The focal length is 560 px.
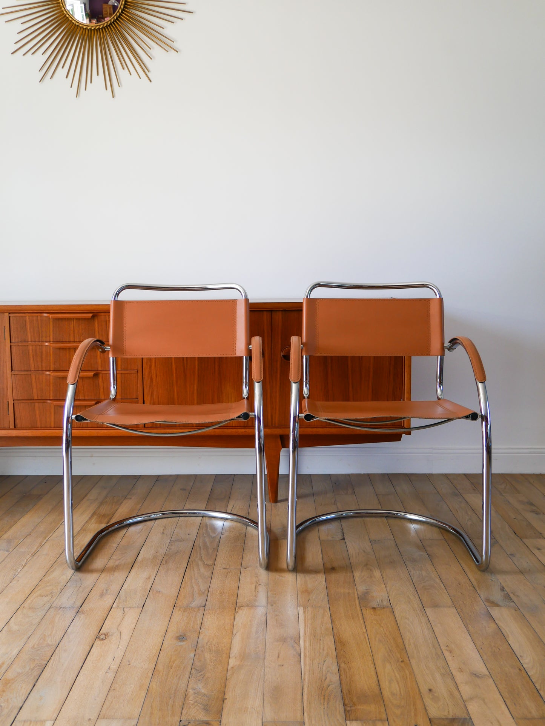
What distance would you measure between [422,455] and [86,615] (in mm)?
1645

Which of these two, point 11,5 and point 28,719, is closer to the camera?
point 28,719

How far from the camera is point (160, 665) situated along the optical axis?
3.91ft

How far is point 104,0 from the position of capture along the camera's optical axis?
7.83 ft

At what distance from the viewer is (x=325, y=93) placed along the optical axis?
239 cm

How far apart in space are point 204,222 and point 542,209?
1.47 meters

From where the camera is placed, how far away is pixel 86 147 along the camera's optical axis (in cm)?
243

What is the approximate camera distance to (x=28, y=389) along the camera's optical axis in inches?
83.7

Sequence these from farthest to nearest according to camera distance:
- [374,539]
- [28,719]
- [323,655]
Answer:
[374,539] > [323,655] > [28,719]

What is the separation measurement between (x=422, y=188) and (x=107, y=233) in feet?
4.59

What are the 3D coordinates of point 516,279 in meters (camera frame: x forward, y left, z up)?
(2.47, -1.08, 0.37)

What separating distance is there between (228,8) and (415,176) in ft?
3.47

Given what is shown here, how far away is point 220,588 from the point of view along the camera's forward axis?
4.99 feet

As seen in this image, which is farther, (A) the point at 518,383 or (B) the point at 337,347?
(A) the point at 518,383

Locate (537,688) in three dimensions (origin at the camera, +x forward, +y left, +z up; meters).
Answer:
(1.12, -0.53, -0.65)

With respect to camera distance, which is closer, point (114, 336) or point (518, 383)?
point (114, 336)

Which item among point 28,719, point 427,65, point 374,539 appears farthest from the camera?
point 427,65

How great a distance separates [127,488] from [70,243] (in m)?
1.10

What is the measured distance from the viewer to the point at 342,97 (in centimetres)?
239

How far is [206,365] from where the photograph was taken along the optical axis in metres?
2.10

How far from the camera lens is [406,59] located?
236 cm

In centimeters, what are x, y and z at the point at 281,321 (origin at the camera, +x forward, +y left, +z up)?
(206, -3, 15)

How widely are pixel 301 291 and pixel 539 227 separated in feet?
3.52
